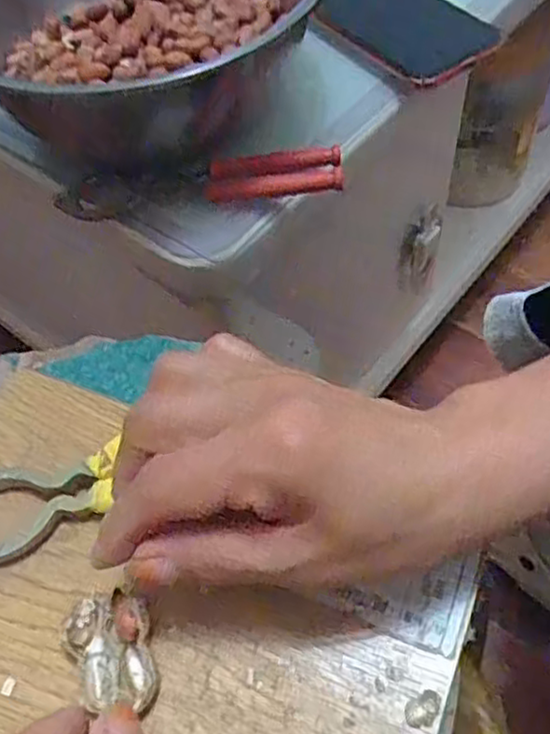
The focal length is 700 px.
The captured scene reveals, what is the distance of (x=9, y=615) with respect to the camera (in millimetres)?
276

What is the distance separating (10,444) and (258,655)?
0.145 m

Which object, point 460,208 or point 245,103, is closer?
point 245,103

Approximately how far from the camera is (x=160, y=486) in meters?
0.222

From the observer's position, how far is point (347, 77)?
1.527ft

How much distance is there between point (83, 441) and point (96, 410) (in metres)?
0.017

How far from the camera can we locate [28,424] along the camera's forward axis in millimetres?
323

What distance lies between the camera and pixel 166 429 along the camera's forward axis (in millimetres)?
236

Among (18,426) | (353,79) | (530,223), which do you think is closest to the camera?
(18,426)

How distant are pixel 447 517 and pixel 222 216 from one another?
23.3cm

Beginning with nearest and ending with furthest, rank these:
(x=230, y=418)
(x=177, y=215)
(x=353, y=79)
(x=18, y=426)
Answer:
1. (x=230, y=418)
2. (x=18, y=426)
3. (x=177, y=215)
4. (x=353, y=79)

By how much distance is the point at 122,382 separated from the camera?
350mm

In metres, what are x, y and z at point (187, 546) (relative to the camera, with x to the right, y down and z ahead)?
(-0.028, 0.059, 0.230)

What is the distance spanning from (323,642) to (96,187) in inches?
10.86

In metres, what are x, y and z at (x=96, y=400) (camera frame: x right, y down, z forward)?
(-0.083, 0.016, 0.328)

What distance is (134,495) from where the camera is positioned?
22.4 centimetres

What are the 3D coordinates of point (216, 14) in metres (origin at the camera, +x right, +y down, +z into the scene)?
(-0.033, -0.202, 0.403)

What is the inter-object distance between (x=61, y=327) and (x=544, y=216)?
2.110 feet

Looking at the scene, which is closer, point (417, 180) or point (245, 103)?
point (245, 103)

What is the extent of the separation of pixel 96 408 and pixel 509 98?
27.99 inches

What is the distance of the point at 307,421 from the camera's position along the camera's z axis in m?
0.215

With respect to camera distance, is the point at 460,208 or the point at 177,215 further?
the point at 460,208

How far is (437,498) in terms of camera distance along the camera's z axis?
22.3 cm
